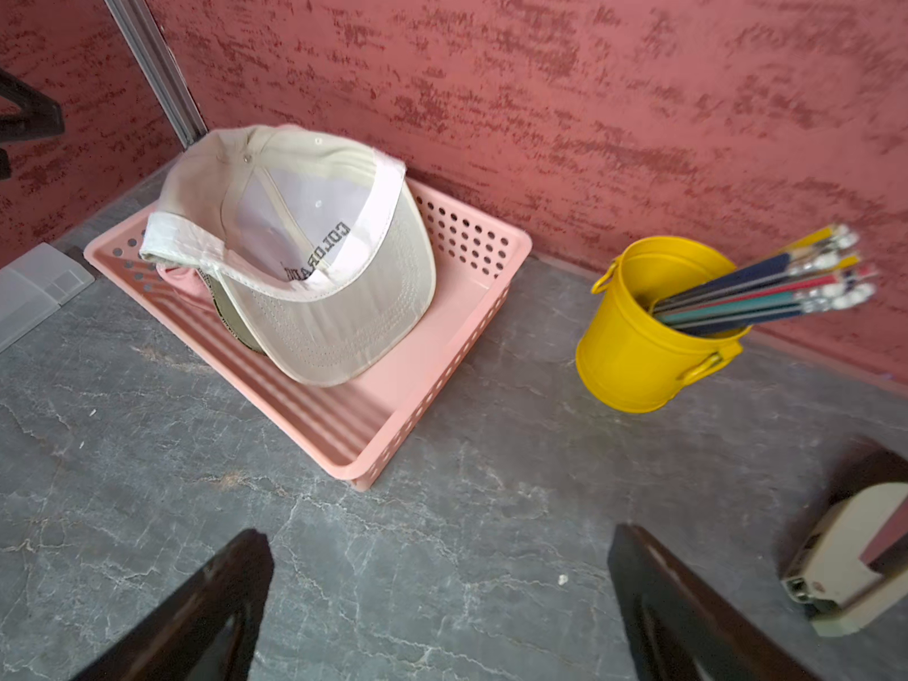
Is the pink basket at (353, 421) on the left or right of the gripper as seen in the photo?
left
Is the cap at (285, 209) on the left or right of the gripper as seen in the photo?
left
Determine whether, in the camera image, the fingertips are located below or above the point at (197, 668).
above
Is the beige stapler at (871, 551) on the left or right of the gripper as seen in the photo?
right
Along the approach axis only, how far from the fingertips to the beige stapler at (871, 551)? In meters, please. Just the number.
0.114
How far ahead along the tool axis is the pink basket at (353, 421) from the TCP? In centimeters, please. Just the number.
20.5
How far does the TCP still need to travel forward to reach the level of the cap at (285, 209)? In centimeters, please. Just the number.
34.1
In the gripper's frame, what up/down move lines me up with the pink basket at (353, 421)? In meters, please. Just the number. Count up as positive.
-0.127
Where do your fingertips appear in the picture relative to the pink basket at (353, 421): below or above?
below
